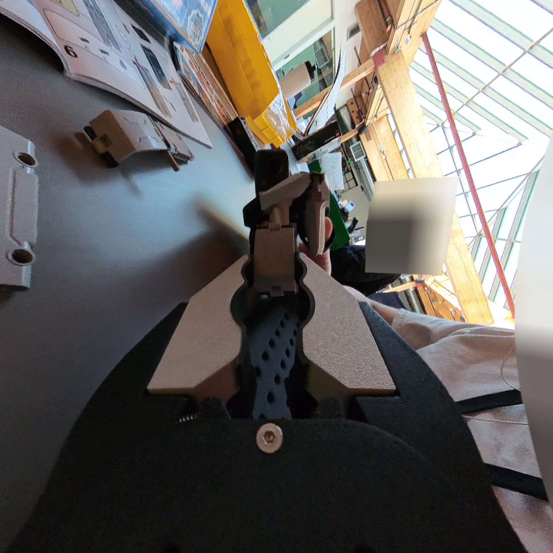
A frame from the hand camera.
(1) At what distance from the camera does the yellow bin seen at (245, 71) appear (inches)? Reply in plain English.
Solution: Along the camera's viewing axis, the yellow bin seen at (245, 71) is 19.6 inches out.
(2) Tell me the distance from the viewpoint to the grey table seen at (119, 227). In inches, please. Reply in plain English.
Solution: The grey table seen at (119, 227) is at a depth of 5.6 inches.
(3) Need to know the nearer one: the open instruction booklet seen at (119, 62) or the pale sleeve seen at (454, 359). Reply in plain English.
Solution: In the comparison between the open instruction booklet seen at (119, 62) and the pale sleeve seen at (454, 359), the closer to the camera is the open instruction booklet.
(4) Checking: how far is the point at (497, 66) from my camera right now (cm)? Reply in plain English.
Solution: The estimated depth of the point at (497, 66) from the camera is 484.5 centimeters.
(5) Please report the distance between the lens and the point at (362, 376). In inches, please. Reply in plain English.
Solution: The point at (362, 376) sits 2.6 inches from the camera.
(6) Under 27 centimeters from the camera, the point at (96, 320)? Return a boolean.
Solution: True
